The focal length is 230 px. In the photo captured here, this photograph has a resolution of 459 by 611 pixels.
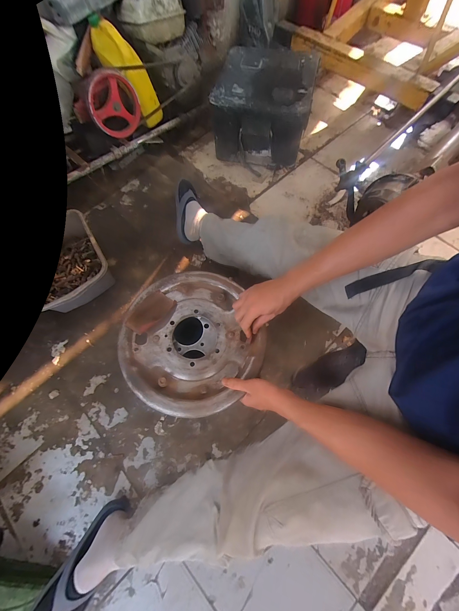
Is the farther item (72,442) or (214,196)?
(214,196)

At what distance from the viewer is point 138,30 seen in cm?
76.6

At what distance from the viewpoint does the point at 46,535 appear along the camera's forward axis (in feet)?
1.973

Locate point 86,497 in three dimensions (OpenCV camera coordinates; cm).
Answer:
(-38.6, 51.9, 62.9)

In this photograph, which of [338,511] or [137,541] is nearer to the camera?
[338,511]

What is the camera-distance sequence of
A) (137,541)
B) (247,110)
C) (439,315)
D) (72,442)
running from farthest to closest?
(247,110) → (72,442) → (137,541) → (439,315)

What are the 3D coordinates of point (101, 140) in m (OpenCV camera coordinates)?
(-0.474, -0.612, 0.861)

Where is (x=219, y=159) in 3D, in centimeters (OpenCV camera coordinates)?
(-4.6, -65.2, 103.7)

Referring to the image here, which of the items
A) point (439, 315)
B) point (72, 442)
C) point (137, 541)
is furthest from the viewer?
point (72, 442)

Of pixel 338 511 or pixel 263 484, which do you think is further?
pixel 263 484

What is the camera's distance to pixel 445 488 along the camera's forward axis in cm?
21.8

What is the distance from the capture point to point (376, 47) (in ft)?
4.035

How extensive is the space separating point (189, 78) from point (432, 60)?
99.7 centimetres

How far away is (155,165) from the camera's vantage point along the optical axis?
99.6cm

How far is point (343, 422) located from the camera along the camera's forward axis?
1.076ft

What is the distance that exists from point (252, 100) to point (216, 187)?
0.314 metres

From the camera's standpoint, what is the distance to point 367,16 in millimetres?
1094

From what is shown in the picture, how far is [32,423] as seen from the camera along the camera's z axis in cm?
69.1

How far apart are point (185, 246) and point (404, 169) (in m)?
0.973

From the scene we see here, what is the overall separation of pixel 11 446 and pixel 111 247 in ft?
2.261

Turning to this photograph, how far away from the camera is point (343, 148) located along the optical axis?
1.063 metres

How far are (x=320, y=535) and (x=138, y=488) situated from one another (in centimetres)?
51.3

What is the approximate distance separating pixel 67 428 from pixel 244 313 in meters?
0.658
